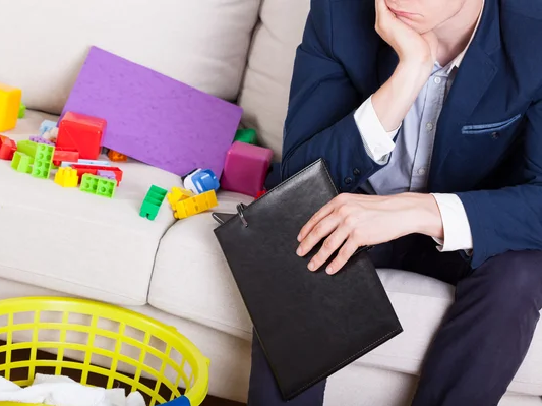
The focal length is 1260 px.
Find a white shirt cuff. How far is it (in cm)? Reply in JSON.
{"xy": [374, 133], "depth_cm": 213.7}
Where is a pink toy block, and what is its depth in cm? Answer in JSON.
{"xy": [245, 168], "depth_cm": 253.2}
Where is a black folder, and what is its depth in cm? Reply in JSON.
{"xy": [298, 294], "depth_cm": 209.3}
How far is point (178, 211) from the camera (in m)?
2.32
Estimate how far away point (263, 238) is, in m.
2.13
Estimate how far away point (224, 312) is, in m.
2.22
